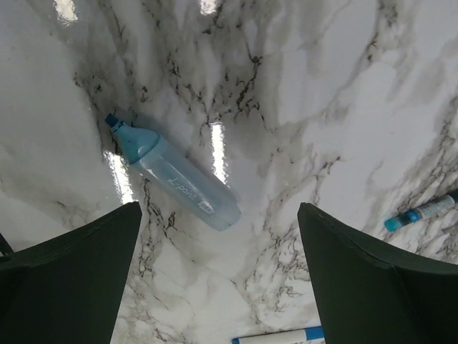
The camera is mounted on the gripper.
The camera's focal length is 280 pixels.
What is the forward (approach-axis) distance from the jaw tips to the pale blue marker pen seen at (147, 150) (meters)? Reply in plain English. Measured along the approach axis, the fingertips are short of the pale blue marker pen seen at (147, 150) by 0.020 m.
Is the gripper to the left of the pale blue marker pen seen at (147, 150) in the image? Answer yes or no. No
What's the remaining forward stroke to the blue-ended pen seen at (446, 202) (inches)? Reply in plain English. Projected onto the approach axis, the distance from the fingertips to the blue-ended pen seen at (446, 202) comes to 2.2 in.
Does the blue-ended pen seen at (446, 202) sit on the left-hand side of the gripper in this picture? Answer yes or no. No
